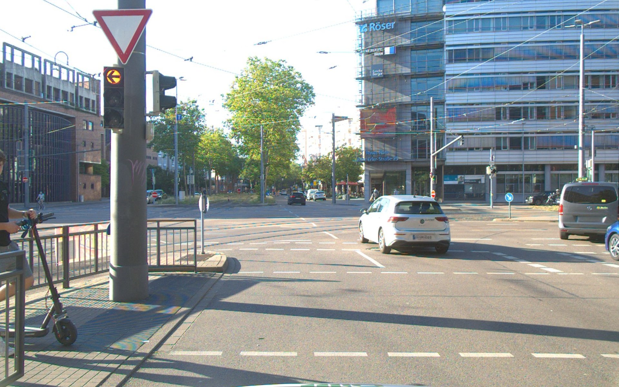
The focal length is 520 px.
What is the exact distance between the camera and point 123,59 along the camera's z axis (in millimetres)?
7242

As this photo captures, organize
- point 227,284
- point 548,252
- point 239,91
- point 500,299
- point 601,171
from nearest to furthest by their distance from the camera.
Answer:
1. point 500,299
2. point 227,284
3. point 548,252
4. point 601,171
5. point 239,91

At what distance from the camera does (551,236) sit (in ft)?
59.0

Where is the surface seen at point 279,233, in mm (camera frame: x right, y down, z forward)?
(-1314, 1550, 19369)

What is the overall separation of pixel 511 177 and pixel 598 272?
53.6 metres

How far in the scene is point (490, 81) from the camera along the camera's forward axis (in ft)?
196

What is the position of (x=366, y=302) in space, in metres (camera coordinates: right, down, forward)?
(0.74, 1.52, 7.42)

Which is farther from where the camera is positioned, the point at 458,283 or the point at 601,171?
the point at 601,171

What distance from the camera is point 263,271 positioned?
10.2 m

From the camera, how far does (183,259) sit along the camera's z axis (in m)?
11.1

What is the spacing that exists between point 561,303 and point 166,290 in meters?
5.88

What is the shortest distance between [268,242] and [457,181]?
5010 centimetres

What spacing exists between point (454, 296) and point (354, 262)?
3.78 meters

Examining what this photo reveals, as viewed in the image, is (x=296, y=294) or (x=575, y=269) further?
(x=575, y=269)

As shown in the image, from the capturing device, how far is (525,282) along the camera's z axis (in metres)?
9.08

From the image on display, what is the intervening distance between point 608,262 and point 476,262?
3147 mm

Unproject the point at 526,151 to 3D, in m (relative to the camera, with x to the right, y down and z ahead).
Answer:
(24.14, -4.20, 59.29)

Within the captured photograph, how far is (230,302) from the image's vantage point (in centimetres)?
730

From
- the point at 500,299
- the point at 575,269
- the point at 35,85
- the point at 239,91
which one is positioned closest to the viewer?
the point at 500,299

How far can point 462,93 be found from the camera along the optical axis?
6021 cm

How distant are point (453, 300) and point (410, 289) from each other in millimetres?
903

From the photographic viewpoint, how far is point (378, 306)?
710cm

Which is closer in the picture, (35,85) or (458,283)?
(458,283)
